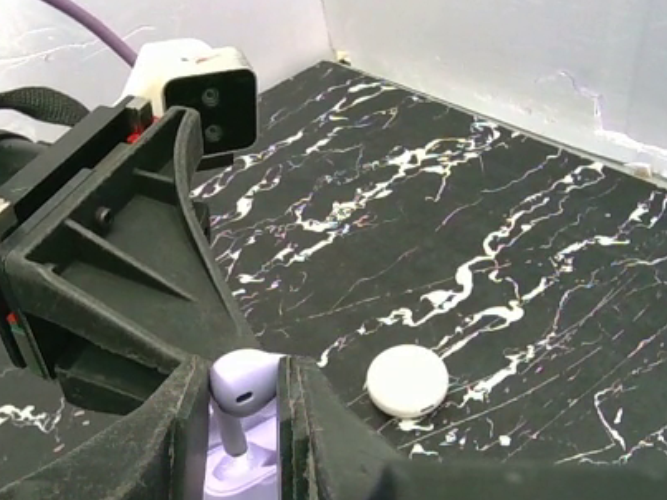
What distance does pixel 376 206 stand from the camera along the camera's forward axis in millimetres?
565

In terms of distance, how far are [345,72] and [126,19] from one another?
0.252m

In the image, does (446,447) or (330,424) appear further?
(446,447)

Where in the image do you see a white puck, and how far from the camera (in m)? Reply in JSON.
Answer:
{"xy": [409, 381], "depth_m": 0.398}

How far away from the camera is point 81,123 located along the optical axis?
0.232 m

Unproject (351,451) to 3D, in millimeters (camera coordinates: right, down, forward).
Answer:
(2, 27, 87)

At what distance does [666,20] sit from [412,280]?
0.856 ft

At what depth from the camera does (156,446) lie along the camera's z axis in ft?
0.281

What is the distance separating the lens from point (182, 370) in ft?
0.415

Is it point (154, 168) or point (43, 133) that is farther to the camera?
point (43, 133)

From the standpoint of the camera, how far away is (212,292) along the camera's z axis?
202 millimetres

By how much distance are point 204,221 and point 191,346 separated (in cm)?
10.0

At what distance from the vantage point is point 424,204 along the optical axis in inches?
21.87

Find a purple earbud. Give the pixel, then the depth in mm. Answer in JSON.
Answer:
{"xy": [244, 383], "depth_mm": 137}

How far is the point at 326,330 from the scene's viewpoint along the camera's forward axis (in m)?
0.462

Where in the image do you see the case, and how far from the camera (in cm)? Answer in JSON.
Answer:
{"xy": [244, 490], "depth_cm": 17.8}

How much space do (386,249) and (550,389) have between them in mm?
175

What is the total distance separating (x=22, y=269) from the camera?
0.181 metres

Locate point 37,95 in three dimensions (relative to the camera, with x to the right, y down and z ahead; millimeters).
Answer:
(-115, -60, 247)

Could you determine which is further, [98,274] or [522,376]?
[522,376]
